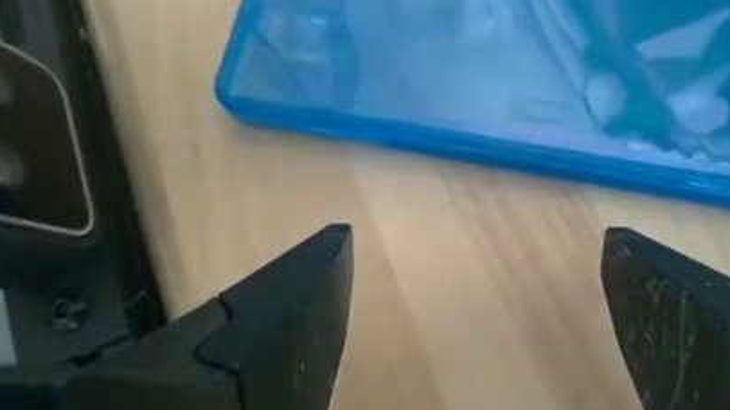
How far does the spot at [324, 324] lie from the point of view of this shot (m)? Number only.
0.088

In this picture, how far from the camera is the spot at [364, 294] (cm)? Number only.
12.7

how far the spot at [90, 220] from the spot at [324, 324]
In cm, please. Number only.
6.4

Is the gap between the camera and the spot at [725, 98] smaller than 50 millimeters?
no

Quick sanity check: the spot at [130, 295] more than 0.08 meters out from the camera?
yes

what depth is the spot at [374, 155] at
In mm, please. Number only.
133

